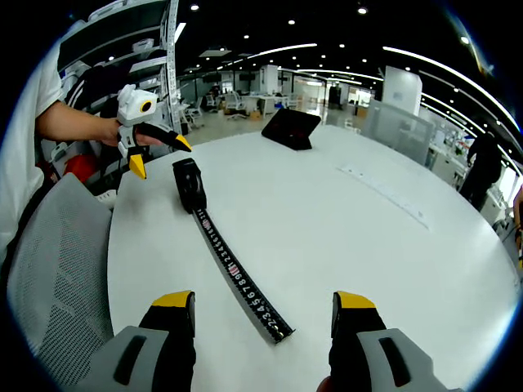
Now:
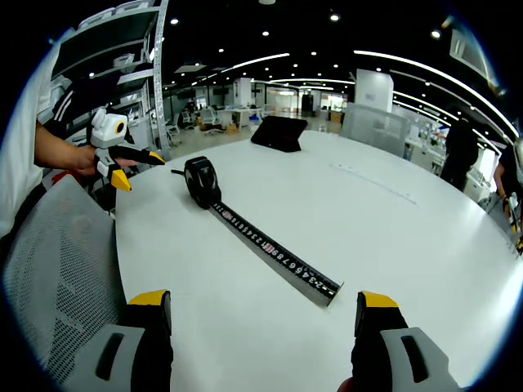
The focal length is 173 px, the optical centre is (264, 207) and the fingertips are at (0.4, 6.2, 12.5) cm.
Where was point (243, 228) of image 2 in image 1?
[217, 242]
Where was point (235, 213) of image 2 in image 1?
[213, 224]
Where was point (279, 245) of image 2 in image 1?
[243, 270]
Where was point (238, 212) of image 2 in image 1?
[215, 223]
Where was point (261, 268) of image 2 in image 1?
[225, 287]
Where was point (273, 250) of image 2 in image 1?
[237, 273]
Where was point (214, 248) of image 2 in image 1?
[186, 258]
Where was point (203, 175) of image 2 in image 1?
[185, 180]
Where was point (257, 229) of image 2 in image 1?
[228, 247]
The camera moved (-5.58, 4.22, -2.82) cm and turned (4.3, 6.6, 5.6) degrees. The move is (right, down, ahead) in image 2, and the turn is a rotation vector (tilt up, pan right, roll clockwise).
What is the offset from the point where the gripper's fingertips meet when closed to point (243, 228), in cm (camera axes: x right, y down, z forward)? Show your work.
In image 1: (217, 242)
Lens distortion: small
Corrected for the turn = (217, 242) rotated by (-4.3, -6.6, -5.6) degrees = (198, 263)
Parallax in x = 198 − 243 = -45 px
Pixels from centre = 198 − 264 = -66 px
Depth = (focal length × move right − pixels from centre × move ahead) / parallax = (173 × (-5.58) − (-66) × (-2.82)) / (-45) = (-965.34 − 186.12) / (-45) = -1151.46 / (-45) = 25.6 cm
Right of the camera = (x − centre x) × depth / focal length = (243 − 264) × 25.6 / 173 = -3.1 cm
Down from the camera = (y − centre y) × depth / focal length = (228 − 207) × 25.6 / 173 = 3.1 cm
Offset = (right, down, depth) − fingertips = (-3.1, 3.1, 25.6) − (0.4, 6.2, 12.5) = (-3.5, -3.1, 13.1) cm
If I closed now, would that point be between the fingertips? no
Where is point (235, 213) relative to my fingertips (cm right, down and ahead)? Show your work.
In image 1: (213, 224)
Lens distortion: small
Corrected for the turn = (213, 224) rotated by (-4.3, -6.6, -5.6) degrees = (192, 244)
Parallax in x = 192 − 235 = -43 px
Pixels from centre = 192 − 264 = -72 px
Depth = (focal length × move right − pixels from centre × move ahead) / parallax = (173 × (-5.58) − (-72) × (-2.82)) / (-43) = (-965.34 − 203.04) / (-43) = -1168.38 / (-43) = 27.2 cm
Right of the camera = (x − centre x) × depth / focal length = (235 − 264) × 27.2 / 173 = -4.6 cm
Down from the camera = (y − centre y) × depth / focal length = (213 − 207) × 27.2 / 173 = 0.9 cm
Offset = (right, down, depth) − fingertips = (-4.6, 0.9, 27.2) − (0.4, 6.2, 12.5) = (-5.0, -5.3, 14.7) cm
If I closed now, would that point be between the fingertips? no
